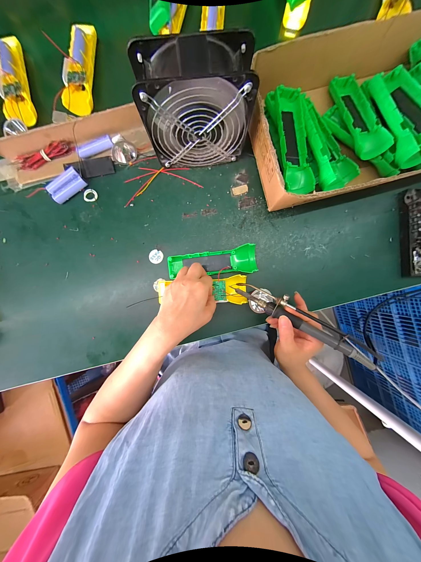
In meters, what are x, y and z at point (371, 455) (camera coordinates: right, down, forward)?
(0.251, 0.271, 0.280)

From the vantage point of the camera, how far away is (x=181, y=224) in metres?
0.349

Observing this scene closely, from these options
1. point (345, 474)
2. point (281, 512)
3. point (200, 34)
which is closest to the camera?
point (281, 512)

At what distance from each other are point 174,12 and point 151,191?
0.321 metres

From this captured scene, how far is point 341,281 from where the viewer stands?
0.348 meters

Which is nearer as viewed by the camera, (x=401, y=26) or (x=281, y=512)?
(x=281, y=512)

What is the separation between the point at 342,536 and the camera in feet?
0.449

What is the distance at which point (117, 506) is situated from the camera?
0.464 feet

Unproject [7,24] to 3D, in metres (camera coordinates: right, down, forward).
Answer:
(-0.537, -0.677, 0.475)

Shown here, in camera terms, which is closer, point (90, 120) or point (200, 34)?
point (200, 34)

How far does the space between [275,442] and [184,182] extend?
16.02 inches

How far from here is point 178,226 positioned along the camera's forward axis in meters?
0.350

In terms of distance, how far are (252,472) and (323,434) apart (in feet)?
0.310

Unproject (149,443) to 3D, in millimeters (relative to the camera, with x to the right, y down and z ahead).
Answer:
(-60, 161, 178)

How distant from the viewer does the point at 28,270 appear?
348mm

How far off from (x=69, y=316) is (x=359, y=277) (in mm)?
570

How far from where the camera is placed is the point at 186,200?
0.348 m

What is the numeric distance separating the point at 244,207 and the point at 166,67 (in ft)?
0.688

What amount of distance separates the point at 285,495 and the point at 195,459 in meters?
0.080

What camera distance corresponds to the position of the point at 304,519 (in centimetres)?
14.1

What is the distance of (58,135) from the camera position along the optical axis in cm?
31.9

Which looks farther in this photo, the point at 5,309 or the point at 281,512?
the point at 5,309

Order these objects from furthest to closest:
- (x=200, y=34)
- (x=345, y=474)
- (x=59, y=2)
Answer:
1. (x=59, y=2)
2. (x=200, y=34)
3. (x=345, y=474)
